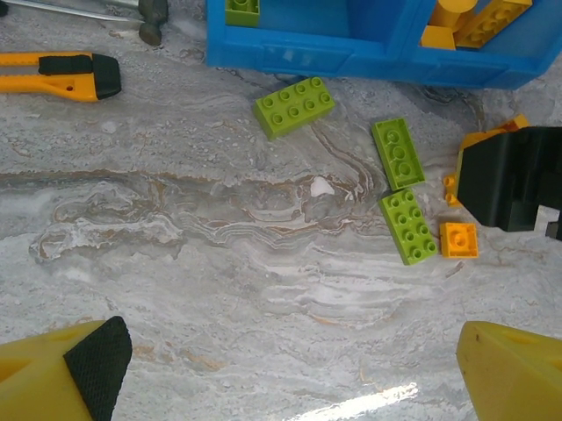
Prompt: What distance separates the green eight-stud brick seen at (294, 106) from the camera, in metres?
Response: Depth: 0.286 metres.

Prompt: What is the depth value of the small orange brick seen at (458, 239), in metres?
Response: Maybe 0.318 metres.

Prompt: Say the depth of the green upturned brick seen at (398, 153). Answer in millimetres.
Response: 319 millimetres from the camera.

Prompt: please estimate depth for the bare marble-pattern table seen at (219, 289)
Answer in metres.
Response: Somewhere near 0.268 metres.

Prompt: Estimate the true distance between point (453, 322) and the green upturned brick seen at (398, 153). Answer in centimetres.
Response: It comes to 16.1 centimetres.

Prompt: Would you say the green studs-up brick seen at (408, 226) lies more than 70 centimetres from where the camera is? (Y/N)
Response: N.

